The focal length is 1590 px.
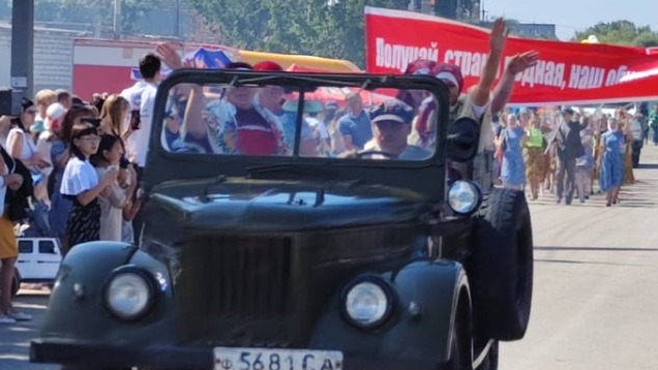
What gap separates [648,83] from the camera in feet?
68.6

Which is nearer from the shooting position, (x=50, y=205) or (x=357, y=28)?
(x=50, y=205)

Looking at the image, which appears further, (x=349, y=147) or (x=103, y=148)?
(x=103, y=148)

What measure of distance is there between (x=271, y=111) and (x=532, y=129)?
24.7 m

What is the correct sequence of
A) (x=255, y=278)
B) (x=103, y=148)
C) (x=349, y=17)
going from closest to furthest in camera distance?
(x=255, y=278)
(x=103, y=148)
(x=349, y=17)

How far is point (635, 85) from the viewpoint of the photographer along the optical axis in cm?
2100

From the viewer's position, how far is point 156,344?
23.3 feet

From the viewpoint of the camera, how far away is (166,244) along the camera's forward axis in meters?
7.52

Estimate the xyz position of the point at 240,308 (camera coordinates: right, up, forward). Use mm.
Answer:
(-402, -561, 7212)

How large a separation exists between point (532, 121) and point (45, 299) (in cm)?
2012

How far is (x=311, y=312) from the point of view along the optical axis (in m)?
7.19

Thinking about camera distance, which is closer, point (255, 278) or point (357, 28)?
point (255, 278)

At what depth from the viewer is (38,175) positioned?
14.6 meters

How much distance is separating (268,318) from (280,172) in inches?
44.3

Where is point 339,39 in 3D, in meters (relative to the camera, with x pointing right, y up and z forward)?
(0.37, 4.98, 54.34)

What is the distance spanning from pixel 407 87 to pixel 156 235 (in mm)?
1657

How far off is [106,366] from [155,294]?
393 millimetres

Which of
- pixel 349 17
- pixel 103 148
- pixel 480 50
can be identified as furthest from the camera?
pixel 349 17

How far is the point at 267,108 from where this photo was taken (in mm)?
8341

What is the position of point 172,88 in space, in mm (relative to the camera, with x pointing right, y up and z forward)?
(-855, 527, 8634)

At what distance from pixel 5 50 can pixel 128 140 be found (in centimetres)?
2175

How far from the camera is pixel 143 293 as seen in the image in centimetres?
720

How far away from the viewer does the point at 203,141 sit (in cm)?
843
